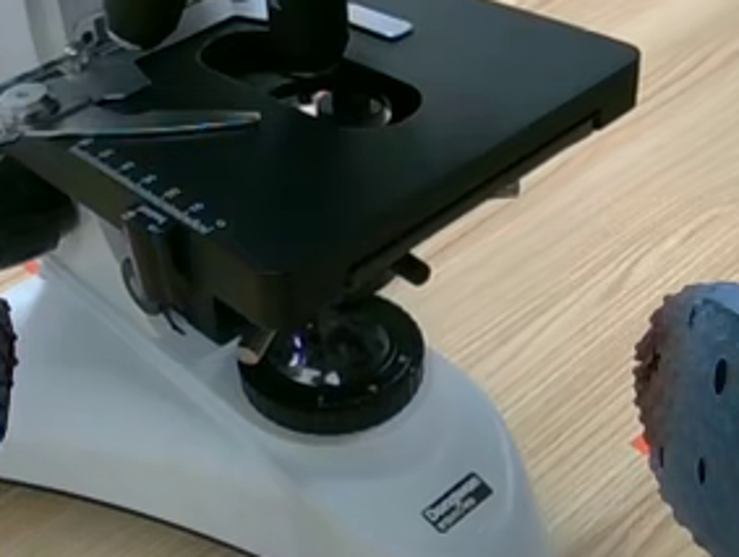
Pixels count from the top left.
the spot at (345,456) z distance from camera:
13.3 inches.
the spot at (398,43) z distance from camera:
12.1 inches.
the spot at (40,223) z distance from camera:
12.8 inches.
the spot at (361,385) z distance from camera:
13.4 inches.
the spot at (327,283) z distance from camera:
9.3 inches.
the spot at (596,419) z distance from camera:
17.3 inches.
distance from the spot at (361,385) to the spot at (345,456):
0.9 inches.
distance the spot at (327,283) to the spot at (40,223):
5.3 inches.
